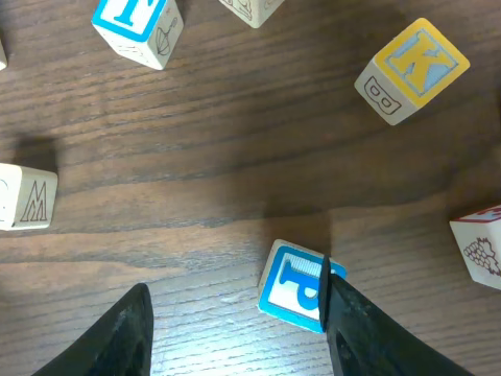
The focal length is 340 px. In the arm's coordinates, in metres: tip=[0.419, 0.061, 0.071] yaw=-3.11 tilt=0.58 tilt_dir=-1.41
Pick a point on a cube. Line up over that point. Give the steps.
Cube: at (291, 273)
Going straight down, the gripper lands at: (242, 277)
Error right in the image ≈ 0.022 m
Error up in the image ≈ 0.005 m
Image right, in the arm's axes = (cos(yaw), sin(yaw)) = (cos(-3.11), sin(-3.11)) = (-1.000, -0.032)
Image up, in the arm's axes = (-sin(yaw), cos(yaw)) = (0.032, -1.000)
Move = error right × image right + error up × image up = 0.022 × (-1.000, -0.032) + 0.005 × (0.032, -1.000) = (-0.022, -0.006) m
New position = tip + move = (0.419, 0.061) + (-0.022, -0.006) = (0.397, 0.055) m
Distance to move = √((-0.022)² + (-0.006)²) = 0.023 m
Lined up before the move (within 0.02 m)? 0.023 ≥ 0.02, so no
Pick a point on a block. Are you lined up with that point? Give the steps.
Block: at (416, 66)
Going straight down, the gripper lands at: (242, 277)
Error right in the image ≈ 0.076 m
Error up in the image ≈ 0.093 m
Image right, in the arm's axes = (cos(yaw), sin(yaw)) = (cos(-3.11), sin(-3.11)) = (-1.000, -0.032)
Image up, in the arm's axes = (-sin(yaw), cos(yaw)) = (0.032, -1.000)
Move = error right × image right + error up × image up = 0.076 × (-1.000, -0.032) + 0.093 × (0.032, -1.000) = (-0.073, -0.095) m
New position = tip + move = (0.419, 0.061) + (-0.073, -0.095) = (0.346, -0.034) m
Distance to move = √((-0.073)² + (-0.095)²) = 0.120 m
Lined up (within 0.02 m)? 0.120 ≥ 0.02, so no
